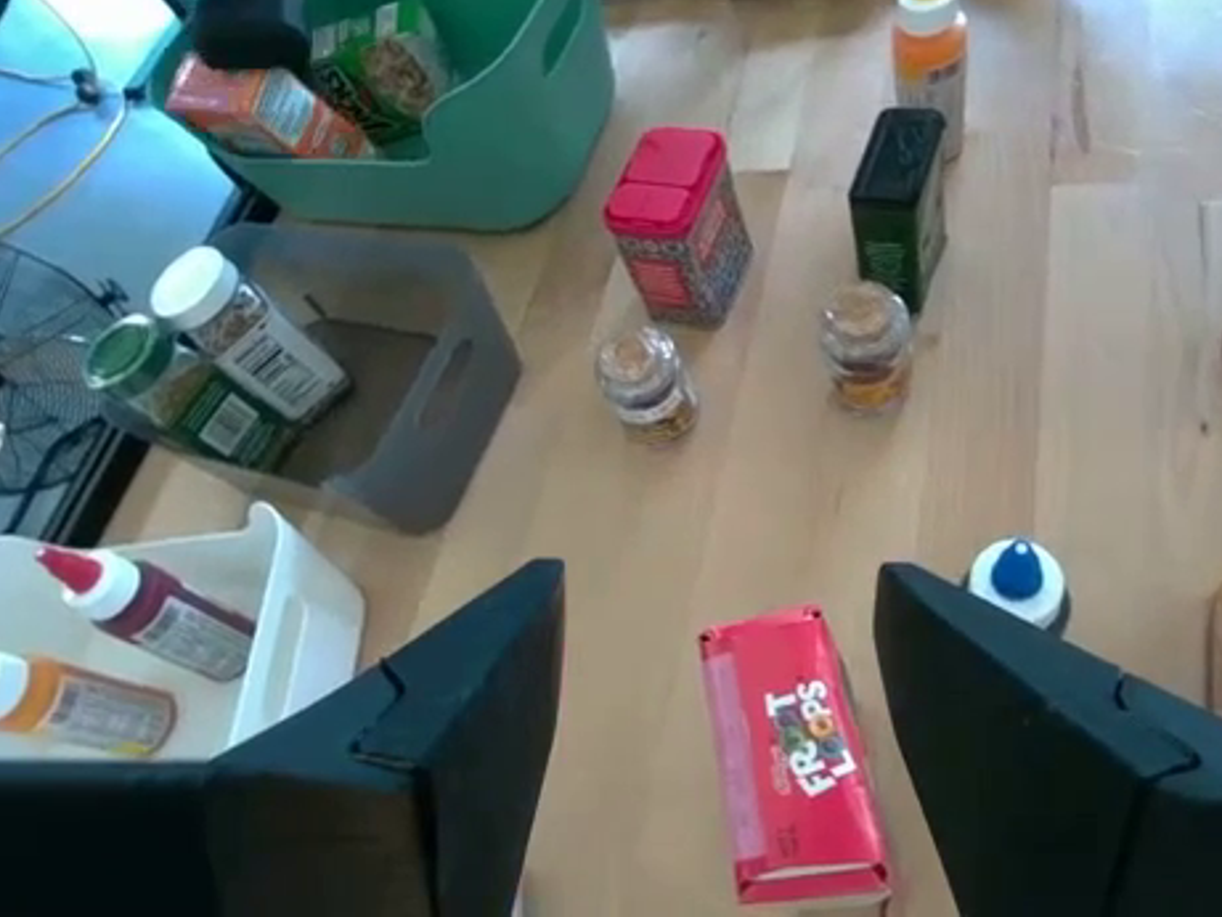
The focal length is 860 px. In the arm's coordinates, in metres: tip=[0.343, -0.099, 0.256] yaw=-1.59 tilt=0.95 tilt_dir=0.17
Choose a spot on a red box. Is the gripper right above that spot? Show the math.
Red box: pixel (785, 735)
Where the gripper would land: (813, 801)
Gap right in the image ≈ -0.005 m
Gap up in the image ≈ 0.017 m
Image right, in the arm's axes = (cos(yaw), sin(yaw)) = (cos(-1.59), sin(-1.59)) = (-0.019, -1.000)
Image up, in the arm's axes = (-sin(yaw), cos(yaw)) = (1.000, -0.019)
Move = gap right · image right + gap up · image up = -0.005 · (-0.019, -1.000) + 0.017 · (1.000, -0.019) = (0.017, 0.005) m
New position = tip + move = (0.343, -0.099) + (0.017, 0.005) = (0.360, -0.094) m
Length of the move = √(0.017² + 0.005²) = 0.018 m
Lined up (within 0.02 m)? 0.018 < 0.02, so yes
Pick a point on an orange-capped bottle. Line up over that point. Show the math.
Orange-capped bottle: pixel (929, 41)
Where the gripper would land: (813, 801)
Gap right in the image ≈ 0.090 m
Gap up in the image ≈ 0.344 m
Image right, in the arm's axes = (cos(yaw), sin(yaw)) = (cos(-1.59), sin(-1.59)) = (-0.019, -1.000)
Image up, in the arm's axes = (-sin(yaw), cos(yaw)) = (1.000, -0.019)
Move = gap right · image right + gap up · image up = 0.090 · (-0.019, -1.000) + 0.344 · (1.000, -0.019) = (0.342, -0.097) m
New position = tip + move = (0.343, -0.099) + (0.342, -0.097) = (0.685, -0.196) m
Length of the move = √(0.342² + (-0.097)²) = 0.355 m
Lined up before moving (within 0.02 m)? 0.355 ≥ 0.02, so no
